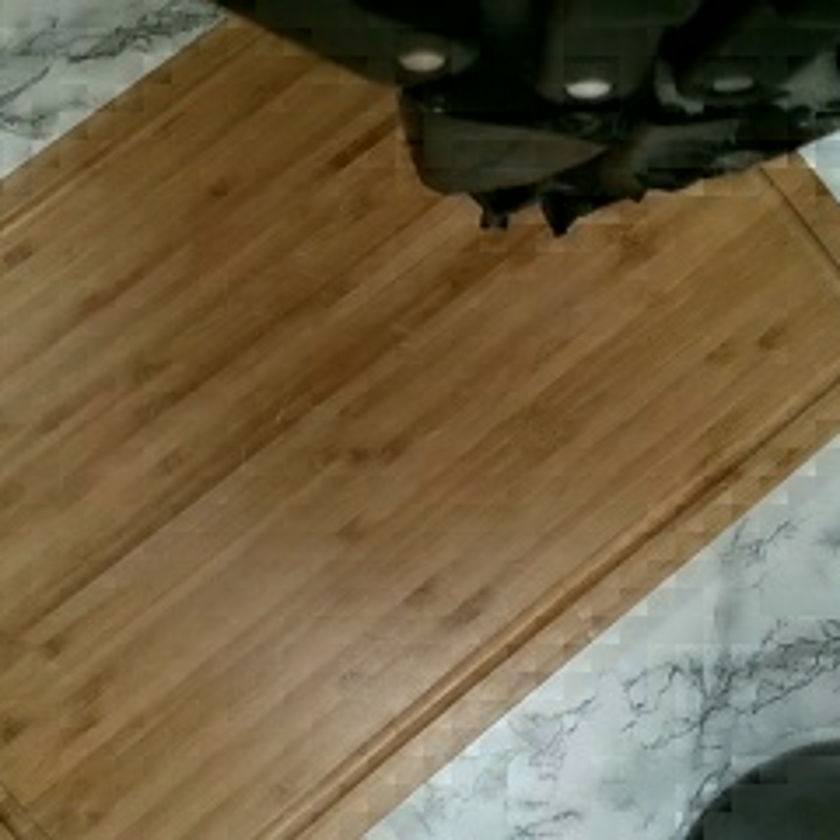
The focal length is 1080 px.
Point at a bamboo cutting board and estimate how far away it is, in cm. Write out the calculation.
Location: (285, 509)
Edge pixels: (97, 117), (523, 690)
Size in the image = √((523 - 97)² + (690 - 117)²) = 714 px
True size ≈ 29.2 cm
Depth = focal length · true size / size in the image = 1080 · 29.2 / 714 = 44.2 cm
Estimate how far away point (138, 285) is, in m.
0.442
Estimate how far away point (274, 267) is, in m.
0.441
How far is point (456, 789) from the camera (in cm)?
40.5
